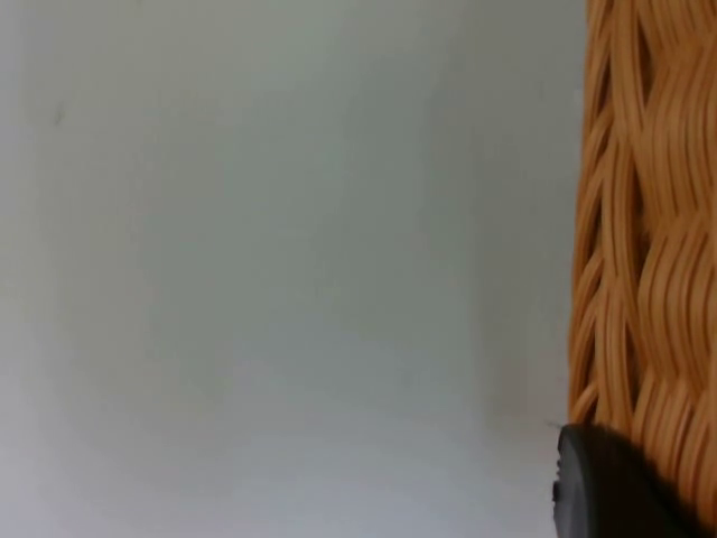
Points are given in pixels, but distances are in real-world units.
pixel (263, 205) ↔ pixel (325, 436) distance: 8.7 cm.
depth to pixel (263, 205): 24.2 cm.
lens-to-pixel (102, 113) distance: 22.1 cm.
